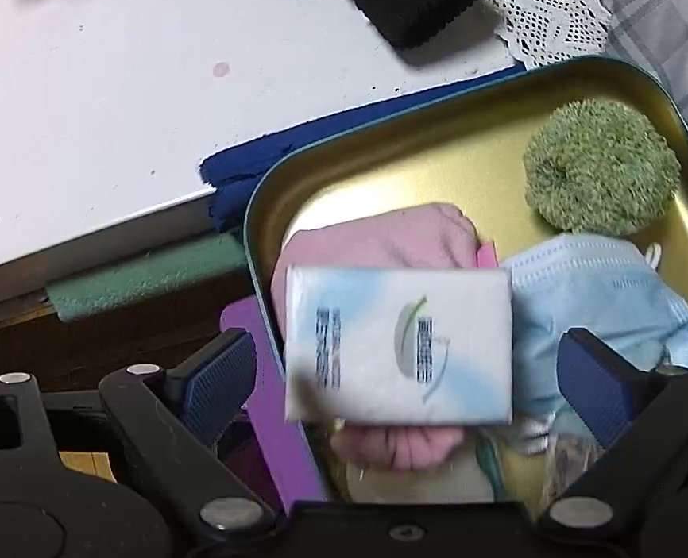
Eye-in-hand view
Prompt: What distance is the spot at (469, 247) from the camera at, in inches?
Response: 9.3

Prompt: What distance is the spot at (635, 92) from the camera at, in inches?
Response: 9.6

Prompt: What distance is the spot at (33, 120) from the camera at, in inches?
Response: 13.3

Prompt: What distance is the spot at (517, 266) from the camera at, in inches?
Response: 8.7

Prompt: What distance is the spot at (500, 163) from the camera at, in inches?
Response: 10.5

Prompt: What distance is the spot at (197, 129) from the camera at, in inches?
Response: 12.5

